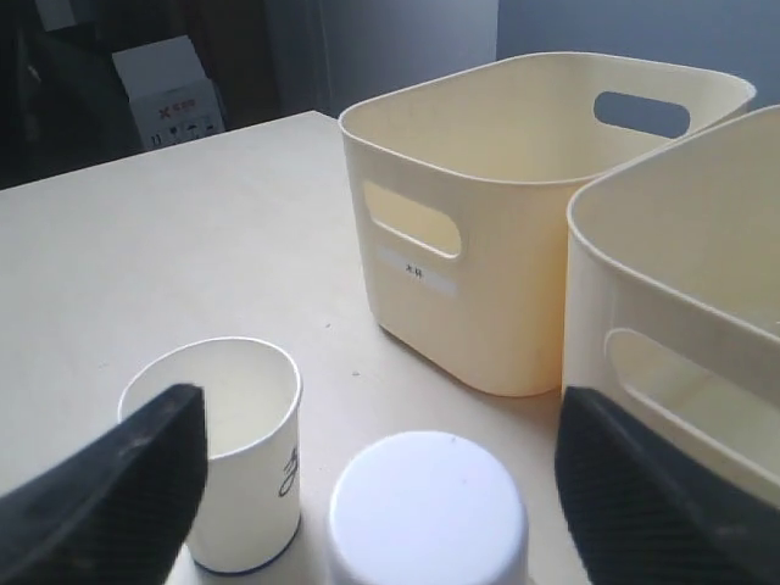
What direction, left or right, puts the gripper in line with the paper cup at <248, 521>? Answer in a sentence. -> With respect to the fingers, the paper cup at <248, 521> is located on the left.
In the image from the wrist camera, what shift lines the gripper up on the white cap at <429, 511> (meters)? Answer in a sentence. -> Pointing the fingers straight at the white cap at <429, 511> calls for a shift of 0.008 meters right and 0.013 meters down.
how much further does the gripper need to advance to be level with the paper cup at <248, 521>
Use meters. Answer in a sentence. -> Along the gripper's pointing direction, the paper cup at <248, 521> lies ahead of the fingertips by 0.098 meters.
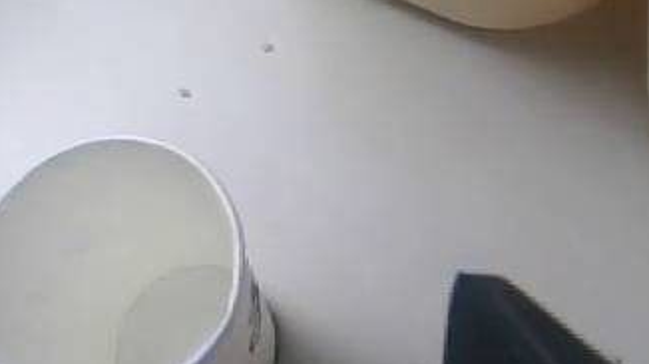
What direction, left or right, puts the gripper in line with the paper cup at <118, 305>? Answer in a sentence. -> With respect to the fingers, the paper cup at <118, 305> is located on the left.
how much further does the gripper need to advance to be level with the paper cup at <118, 305>
Use meters. Answer in a sentence. -> Along the gripper's pointing direction, the paper cup at <118, 305> lies ahead of the fingertips by 0.178 meters.
